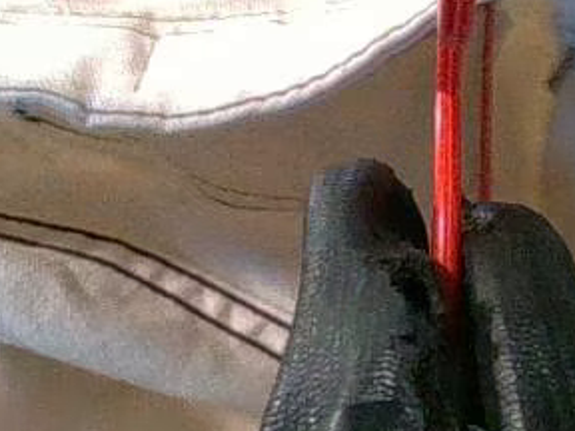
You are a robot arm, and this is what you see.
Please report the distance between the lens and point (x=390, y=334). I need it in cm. Maybe 6.5 centimetres.
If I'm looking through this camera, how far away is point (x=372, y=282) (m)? 0.071 metres or so.
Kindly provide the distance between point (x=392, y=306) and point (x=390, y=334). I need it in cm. That's roughly 0.3 centimetres.
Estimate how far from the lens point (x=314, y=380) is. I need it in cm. 6.5 centimetres, roughly.
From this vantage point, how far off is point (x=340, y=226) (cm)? About 8.3 centimetres from the camera.
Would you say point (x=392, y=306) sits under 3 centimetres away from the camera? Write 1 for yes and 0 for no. 0
